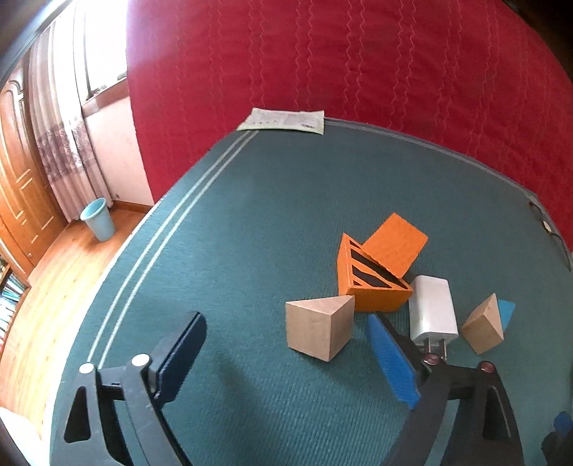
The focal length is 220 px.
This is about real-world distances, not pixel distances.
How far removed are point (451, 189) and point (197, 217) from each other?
32.3cm

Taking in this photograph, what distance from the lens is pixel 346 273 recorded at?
0.12 meters

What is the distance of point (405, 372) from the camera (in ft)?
0.22

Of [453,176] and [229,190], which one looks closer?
[229,190]

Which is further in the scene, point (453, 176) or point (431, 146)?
point (431, 146)

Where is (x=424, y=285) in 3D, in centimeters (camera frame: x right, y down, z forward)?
(8.9, 2.2, 12.4)

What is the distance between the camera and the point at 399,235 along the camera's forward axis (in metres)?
0.13

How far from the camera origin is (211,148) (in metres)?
0.29

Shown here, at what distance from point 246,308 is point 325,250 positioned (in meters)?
0.07

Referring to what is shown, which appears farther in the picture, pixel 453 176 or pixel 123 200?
pixel 123 200

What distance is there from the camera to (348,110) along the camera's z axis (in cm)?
37.5

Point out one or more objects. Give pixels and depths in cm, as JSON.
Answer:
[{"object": "orange slab", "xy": [395, 247], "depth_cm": 12.2}]

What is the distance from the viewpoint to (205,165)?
0.851 feet

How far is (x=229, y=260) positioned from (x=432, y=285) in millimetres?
147

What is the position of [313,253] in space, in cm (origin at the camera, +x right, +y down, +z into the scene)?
(1.9, 0.1, 16.9)

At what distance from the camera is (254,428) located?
91 millimetres

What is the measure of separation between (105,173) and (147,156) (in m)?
1.13

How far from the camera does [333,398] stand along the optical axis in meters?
0.10
